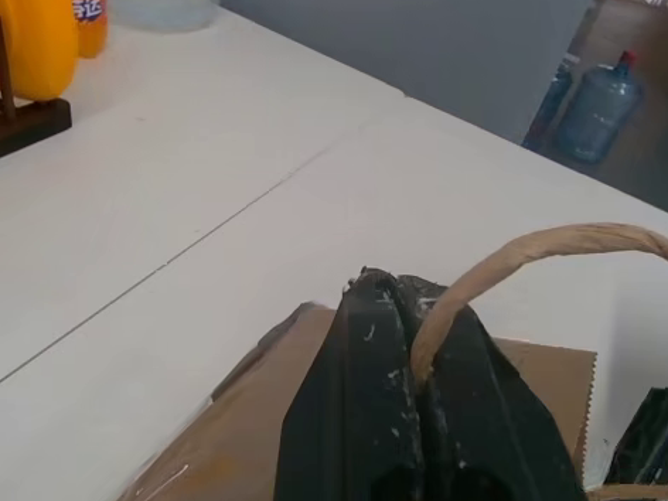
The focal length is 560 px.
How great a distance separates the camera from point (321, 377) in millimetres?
70

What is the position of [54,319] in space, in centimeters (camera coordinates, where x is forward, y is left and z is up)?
(31.4, 15.5, -3.8)

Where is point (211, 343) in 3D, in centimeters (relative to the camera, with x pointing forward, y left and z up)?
(32.3, 7.0, -5.3)

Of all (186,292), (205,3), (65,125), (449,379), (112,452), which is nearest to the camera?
(449,379)

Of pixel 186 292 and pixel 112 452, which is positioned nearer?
pixel 112 452

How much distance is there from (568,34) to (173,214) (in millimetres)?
566

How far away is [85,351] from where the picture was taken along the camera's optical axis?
30.2 centimetres

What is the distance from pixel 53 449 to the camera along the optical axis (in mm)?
259

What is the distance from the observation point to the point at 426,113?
63.4 cm

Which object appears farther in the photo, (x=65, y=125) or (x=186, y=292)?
(x=65, y=125)

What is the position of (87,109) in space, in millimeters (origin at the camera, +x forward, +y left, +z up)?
(482, 211, 120)

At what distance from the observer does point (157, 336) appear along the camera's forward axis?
12.54 inches

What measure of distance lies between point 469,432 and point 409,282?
0.099 ft

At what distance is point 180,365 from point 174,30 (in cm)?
47.6

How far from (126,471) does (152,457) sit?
13 millimetres

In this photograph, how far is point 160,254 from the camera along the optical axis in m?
0.369

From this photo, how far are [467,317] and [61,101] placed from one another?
45.5cm

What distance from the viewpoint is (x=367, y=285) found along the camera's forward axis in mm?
86

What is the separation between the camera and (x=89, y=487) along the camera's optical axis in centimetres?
25.0

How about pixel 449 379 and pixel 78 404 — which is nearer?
pixel 449 379

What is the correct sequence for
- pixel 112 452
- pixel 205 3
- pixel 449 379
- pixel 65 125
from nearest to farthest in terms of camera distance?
1. pixel 449 379
2. pixel 112 452
3. pixel 65 125
4. pixel 205 3

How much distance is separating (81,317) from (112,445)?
0.084m

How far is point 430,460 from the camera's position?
0.061m
